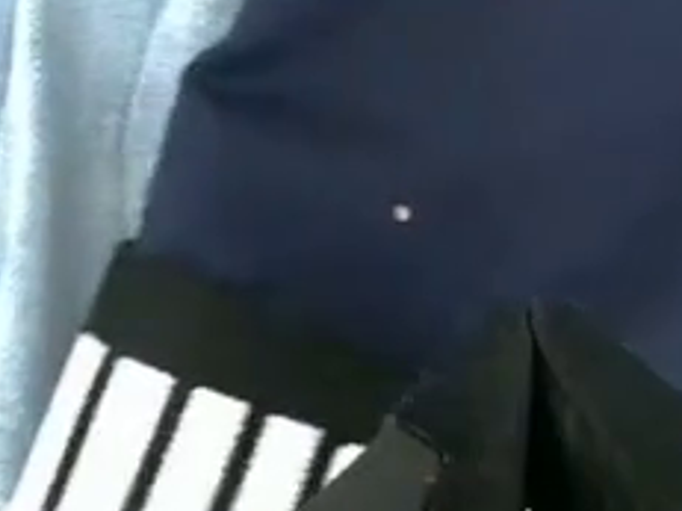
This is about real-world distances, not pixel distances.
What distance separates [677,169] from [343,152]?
0.205ft

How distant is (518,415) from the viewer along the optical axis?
77mm

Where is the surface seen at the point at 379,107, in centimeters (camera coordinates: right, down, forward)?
(0.7, -2.6, 16.8)

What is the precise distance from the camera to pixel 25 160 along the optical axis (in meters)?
0.152

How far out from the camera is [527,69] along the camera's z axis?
171 millimetres

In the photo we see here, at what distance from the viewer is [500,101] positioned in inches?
6.75

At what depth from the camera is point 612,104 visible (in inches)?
6.81

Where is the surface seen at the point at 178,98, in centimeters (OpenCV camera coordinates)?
(-2.7, -2.7, 16.1)

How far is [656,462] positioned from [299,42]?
0.113m

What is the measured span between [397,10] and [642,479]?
4.66 inches

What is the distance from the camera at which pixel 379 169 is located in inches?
6.65

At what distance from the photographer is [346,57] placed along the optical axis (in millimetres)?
166

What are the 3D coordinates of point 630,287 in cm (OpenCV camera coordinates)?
(5.4, 0.6, 17.5)

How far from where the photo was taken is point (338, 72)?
166 mm

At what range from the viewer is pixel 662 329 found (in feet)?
0.574
